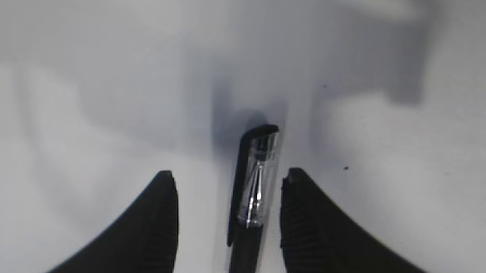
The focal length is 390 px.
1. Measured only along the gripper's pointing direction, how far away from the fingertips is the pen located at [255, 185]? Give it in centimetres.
1.6 centimetres
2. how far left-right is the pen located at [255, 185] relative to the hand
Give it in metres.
right 0.010 metres
